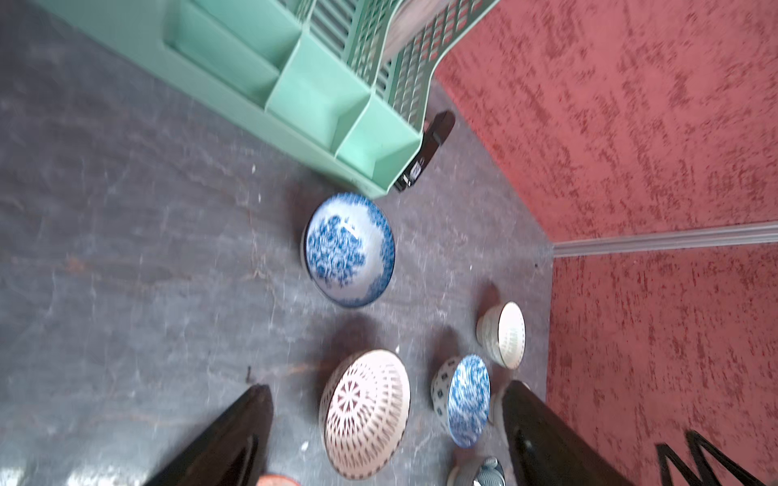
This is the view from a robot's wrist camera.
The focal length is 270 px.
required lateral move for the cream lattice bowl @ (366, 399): left
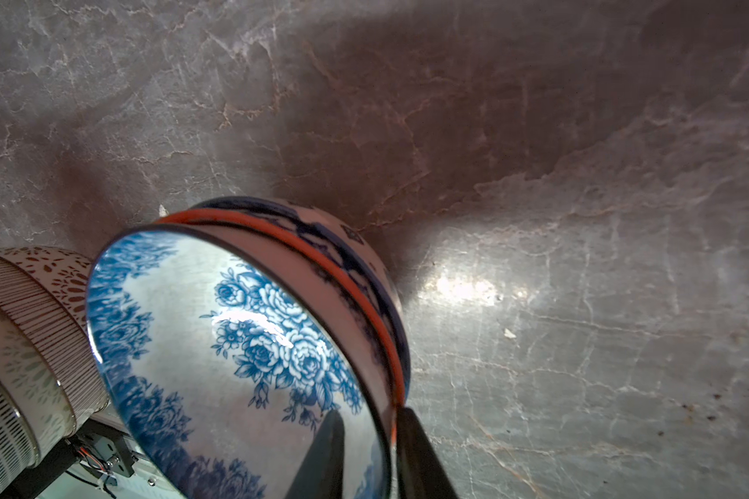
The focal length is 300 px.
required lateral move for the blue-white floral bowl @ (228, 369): left
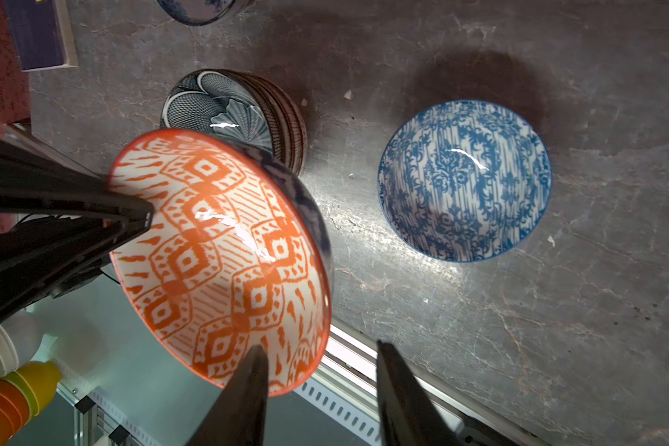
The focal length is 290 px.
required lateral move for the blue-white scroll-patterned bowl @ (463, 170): right
